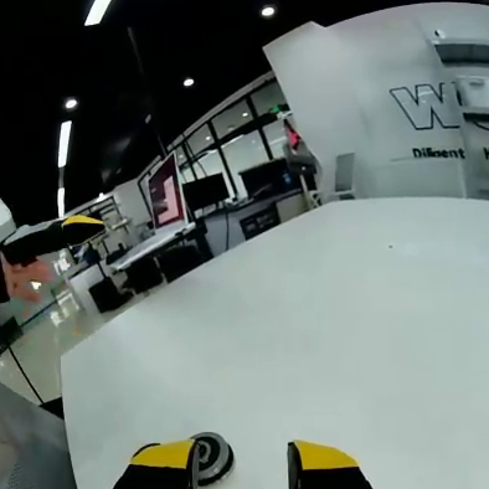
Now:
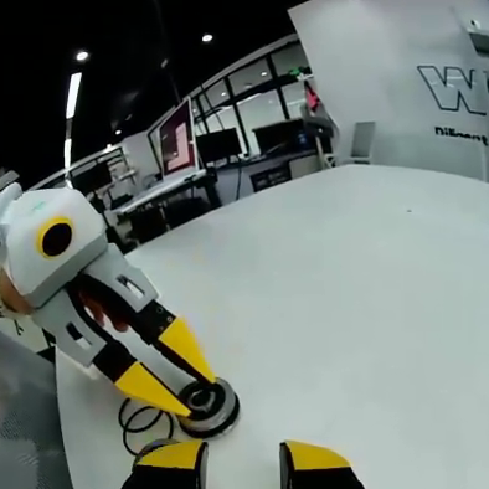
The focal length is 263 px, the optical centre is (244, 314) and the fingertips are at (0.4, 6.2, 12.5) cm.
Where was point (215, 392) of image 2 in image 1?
[210, 445]
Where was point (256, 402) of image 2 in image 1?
[250, 443]
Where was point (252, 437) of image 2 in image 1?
[247, 480]
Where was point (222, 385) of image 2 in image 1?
[216, 438]
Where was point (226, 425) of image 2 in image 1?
[222, 472]
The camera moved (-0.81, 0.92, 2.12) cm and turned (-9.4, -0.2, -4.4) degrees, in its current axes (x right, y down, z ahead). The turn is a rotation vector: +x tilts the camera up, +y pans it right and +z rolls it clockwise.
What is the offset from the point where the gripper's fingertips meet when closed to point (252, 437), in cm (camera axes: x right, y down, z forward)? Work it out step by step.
Same point in image 1: (247, 480)
Lens distortion: too large to triangulate
Depth by eye ≈ 15.3 cm
Right of the camera ≈ 0.5 cm
Down from the camera ≈ 7.7 cm
From the fingertips = (right, down, depth) - fingertips = (0.5, 7.7, 15.3) - (0.4, 6.2, 12.5) = (0.1, 1.5, 2.8) cm
Between the fingers? no
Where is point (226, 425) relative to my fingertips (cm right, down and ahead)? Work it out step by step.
Same point in image 1: (222, 472)
Lens distortion: too large to triangulate
Depth by eye ≈ 15.6 cm
Right of the camera ≈ -1.1 cm
Down from the camera ≈ 7.0 cm
From the fingertips = (right, down, depth) - fingertips = (-1.1, 7.0, 15.6) - (0.4, 6.2, 12.5) = (-1.5, 0.8, 3.1) cm
Between the fingers? no
